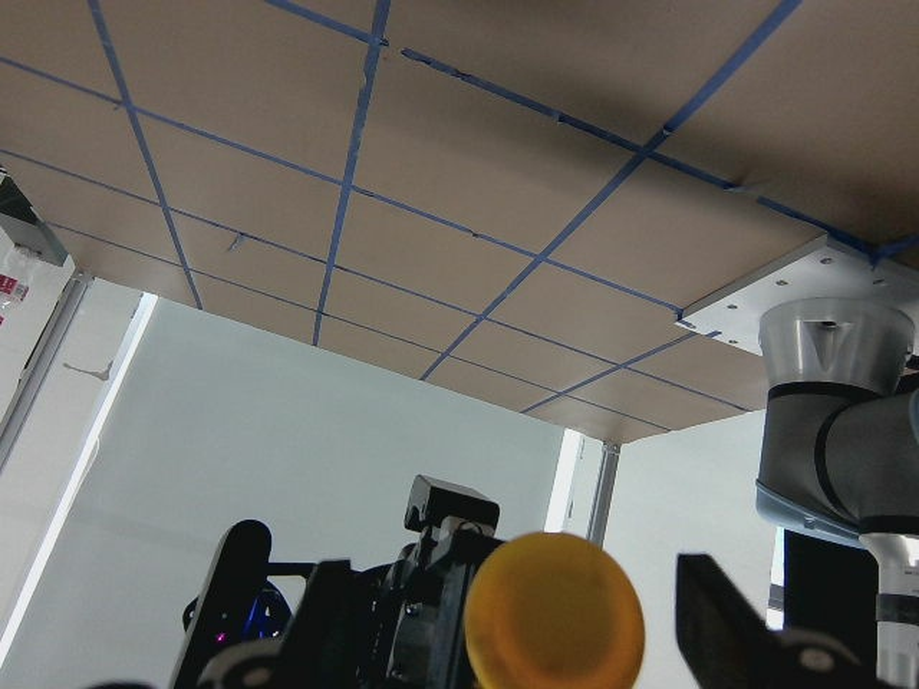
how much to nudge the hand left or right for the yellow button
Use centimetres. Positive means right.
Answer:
0.8
